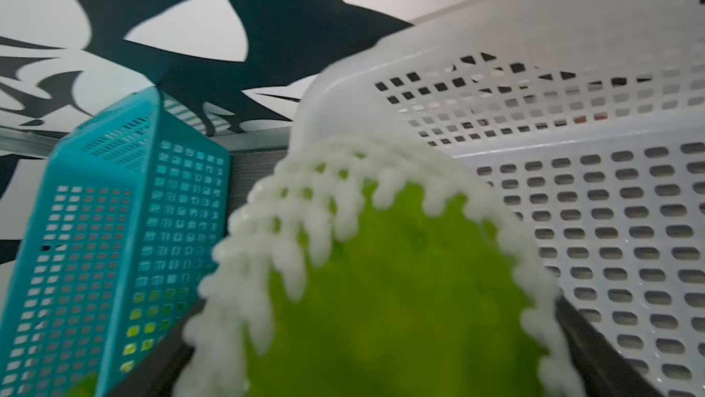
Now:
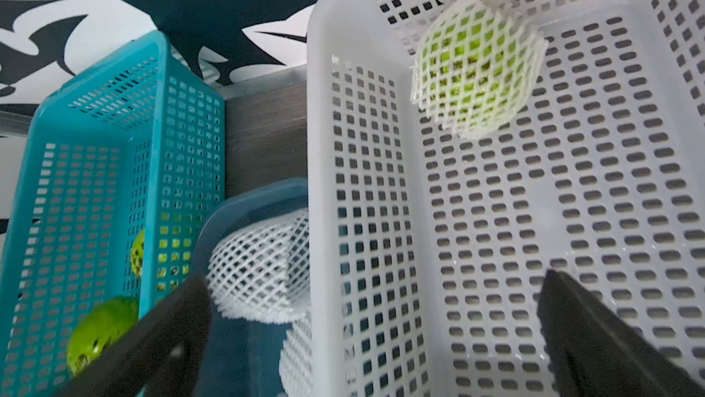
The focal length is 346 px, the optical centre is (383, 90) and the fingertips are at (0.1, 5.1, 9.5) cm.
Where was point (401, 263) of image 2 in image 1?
out of view
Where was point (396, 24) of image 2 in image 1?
[409, 117]
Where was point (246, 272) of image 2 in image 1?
out of view
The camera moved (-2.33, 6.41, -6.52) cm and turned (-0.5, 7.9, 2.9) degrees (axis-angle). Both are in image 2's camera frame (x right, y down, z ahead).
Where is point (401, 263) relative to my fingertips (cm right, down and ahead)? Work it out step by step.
In image 1: out of view, so can't triangulate
Depth ≈ 24.9 cm
Right of the camera ≈ 1.3 cm
Down from the camera ≈ 11.6 cm
From the fingertips = (right, down, depth) - fingertips = (1.3, 11.6, 24.9) - (0.1, 5.1, 9.5) = (1.2, 6.5, 15.4) cm
Between the fingers? no
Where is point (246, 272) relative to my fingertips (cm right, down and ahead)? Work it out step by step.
In image 1: out of view, so can't triangulate
Depth ≈ 27.6 cm
Right of the camera ≈ -10.9 cm
Down from the camera ≈ 13.5 cm
From the fingertips = (right, down, depth) - fingertips = (-10.9, 13.5, 27.6) - (0.1, 5.1, 9.5) = (-11.0, 8.4, 18.1) cm
Between the fingers? no
